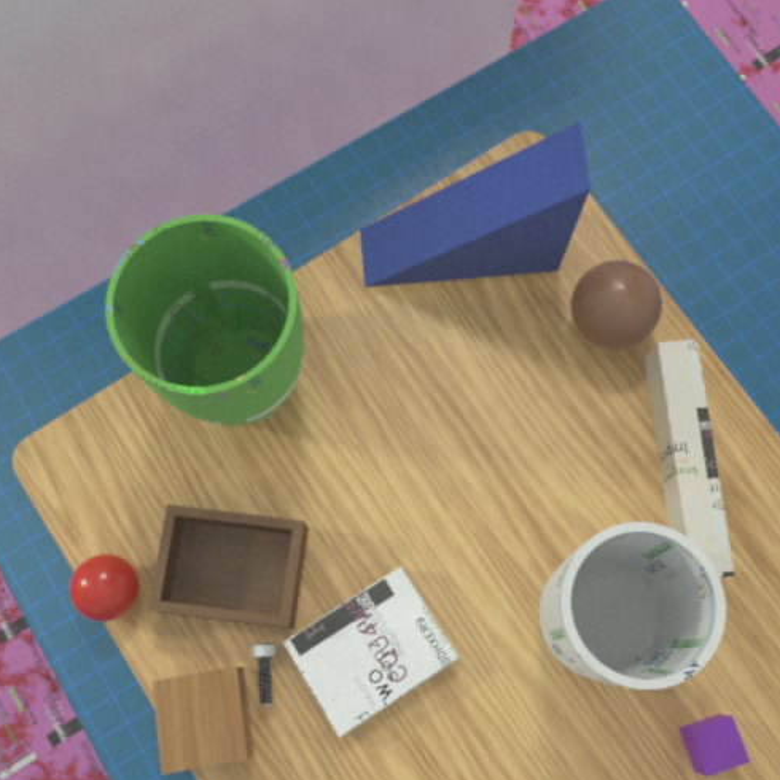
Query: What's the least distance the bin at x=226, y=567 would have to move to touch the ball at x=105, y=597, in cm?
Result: 1.1
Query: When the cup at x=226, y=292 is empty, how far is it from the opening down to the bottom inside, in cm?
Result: 13.2
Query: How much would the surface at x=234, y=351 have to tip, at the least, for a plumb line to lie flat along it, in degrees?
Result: 90
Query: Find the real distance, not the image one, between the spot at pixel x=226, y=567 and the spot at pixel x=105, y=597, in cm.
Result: 7.4
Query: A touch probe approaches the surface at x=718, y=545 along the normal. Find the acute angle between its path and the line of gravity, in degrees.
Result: 0
